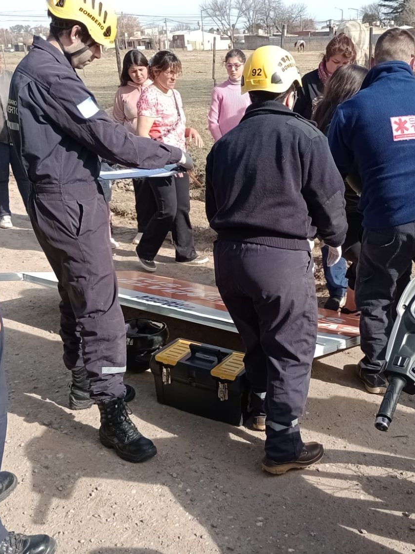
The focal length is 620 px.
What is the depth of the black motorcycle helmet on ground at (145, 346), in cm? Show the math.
Endpoints: (142, 318), (142, 372)
Real span ≈ 37.2 cm
Span in the image = 372 - 318 = 54 px
Depth = focal length · real span / span in the image = 620 · 37.2 / 54 = 427.1 cm
